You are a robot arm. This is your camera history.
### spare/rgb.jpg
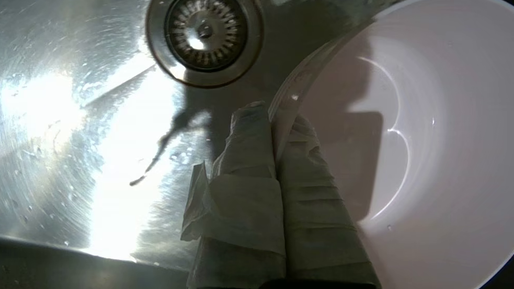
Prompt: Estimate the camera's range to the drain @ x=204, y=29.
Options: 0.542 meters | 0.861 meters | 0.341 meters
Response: 0.341 meters

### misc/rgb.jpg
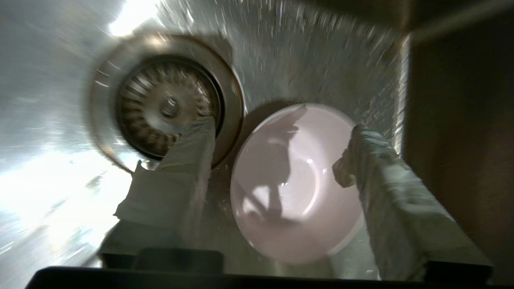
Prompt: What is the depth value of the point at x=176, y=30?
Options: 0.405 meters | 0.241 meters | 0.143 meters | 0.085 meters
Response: 0.241 meters

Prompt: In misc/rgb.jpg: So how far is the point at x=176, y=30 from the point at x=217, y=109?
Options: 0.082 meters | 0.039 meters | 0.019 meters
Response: 0.082 meters

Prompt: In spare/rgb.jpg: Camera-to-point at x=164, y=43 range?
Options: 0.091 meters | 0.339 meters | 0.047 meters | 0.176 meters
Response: 0.339 meters

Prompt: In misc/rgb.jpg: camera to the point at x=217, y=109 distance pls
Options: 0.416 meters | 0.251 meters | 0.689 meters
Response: 0.251 meters

